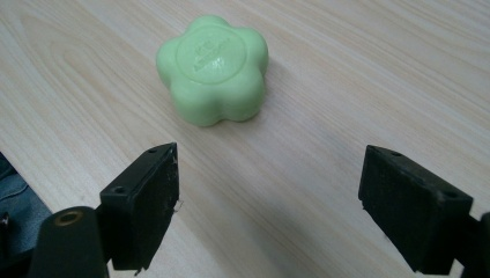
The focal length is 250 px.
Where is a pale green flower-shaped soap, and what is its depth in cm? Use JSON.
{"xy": [212, 61], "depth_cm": 13.5}
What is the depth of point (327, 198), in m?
0.144
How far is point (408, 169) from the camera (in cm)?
7.5
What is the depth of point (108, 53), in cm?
18.1
